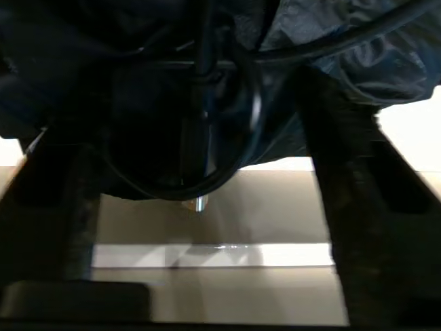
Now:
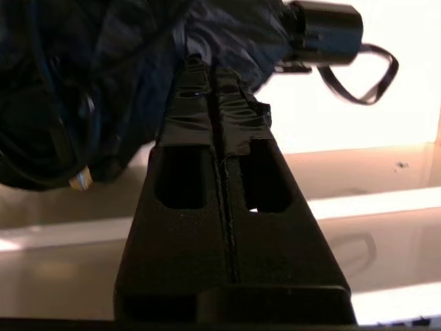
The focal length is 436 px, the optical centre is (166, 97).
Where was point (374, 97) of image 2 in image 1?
out of view
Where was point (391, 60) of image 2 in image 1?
out of view
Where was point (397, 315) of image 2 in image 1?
out of view
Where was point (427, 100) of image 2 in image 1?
out of view
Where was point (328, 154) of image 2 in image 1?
out of view
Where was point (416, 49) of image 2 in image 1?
out of view
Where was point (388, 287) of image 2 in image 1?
out of view
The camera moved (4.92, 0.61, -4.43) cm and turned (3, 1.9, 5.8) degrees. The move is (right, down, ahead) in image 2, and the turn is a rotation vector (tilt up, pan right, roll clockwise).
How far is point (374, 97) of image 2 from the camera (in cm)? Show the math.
In image 1: out of view, so can't triangulate
Depth by eye: about 30.1 cm
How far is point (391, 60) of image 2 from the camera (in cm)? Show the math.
In image 1: out of view, so can't triangulate
Depth by eye: about 29.3 cm
